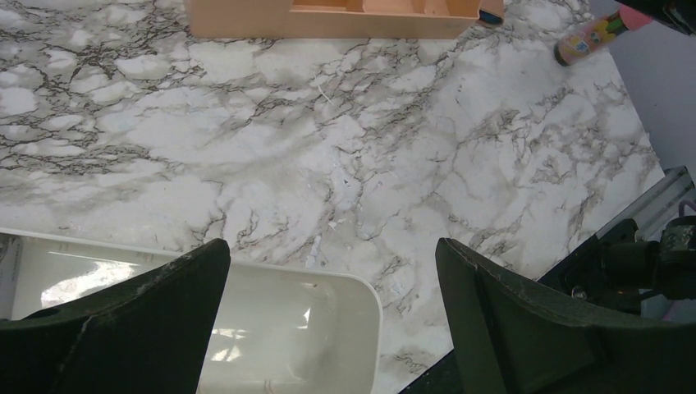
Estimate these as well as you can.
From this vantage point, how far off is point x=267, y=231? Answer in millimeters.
I'd estimate 317 millimeters.

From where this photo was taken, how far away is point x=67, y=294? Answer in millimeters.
About 250 millimeters.

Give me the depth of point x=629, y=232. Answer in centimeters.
Around 54.0 centimeters.

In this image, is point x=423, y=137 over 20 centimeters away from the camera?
Yes

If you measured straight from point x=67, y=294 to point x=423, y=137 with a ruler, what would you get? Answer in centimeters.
Looks like 35.6 centimeters.

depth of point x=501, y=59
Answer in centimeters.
49.4 centimeters from the camera.

